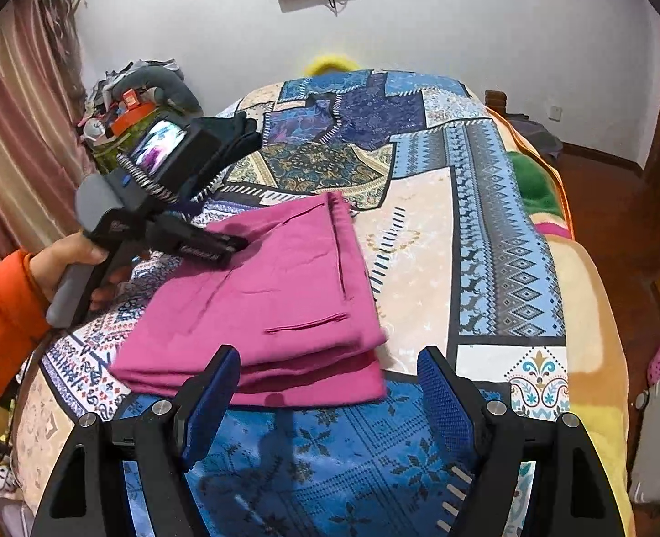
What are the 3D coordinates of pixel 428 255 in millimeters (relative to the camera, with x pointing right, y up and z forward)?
(86, 12, 236)

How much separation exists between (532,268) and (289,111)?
26.47 inches

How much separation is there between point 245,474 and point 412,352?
0.420 ft

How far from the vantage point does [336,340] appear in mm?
152

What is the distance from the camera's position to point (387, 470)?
0.11 metres

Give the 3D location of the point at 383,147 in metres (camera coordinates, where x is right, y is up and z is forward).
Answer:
(0.094, 0.212, 0.458)

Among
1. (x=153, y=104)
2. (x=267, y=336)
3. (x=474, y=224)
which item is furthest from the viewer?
(x=153, y=104)

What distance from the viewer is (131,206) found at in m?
0.16

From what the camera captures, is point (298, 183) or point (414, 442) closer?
point (414, 442)

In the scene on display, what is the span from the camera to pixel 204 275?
231 mm

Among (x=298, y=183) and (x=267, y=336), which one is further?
(x=298, y=183)

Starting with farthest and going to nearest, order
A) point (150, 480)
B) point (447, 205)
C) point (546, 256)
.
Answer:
point (447, 205)
point (546, 256)
point (150, 480)

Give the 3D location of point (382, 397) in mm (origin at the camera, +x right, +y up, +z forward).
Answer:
(31, -74, 149)

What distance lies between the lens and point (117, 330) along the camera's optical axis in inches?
6.94

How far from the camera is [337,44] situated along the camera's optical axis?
111.1 cm

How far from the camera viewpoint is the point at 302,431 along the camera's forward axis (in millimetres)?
134

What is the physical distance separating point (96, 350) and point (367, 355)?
0.20 meters

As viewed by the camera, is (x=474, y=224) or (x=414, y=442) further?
(x=474, y=224)

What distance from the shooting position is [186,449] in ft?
0.19

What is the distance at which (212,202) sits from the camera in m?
0.38

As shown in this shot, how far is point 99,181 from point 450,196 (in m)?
0.37

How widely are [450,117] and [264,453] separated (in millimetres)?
541
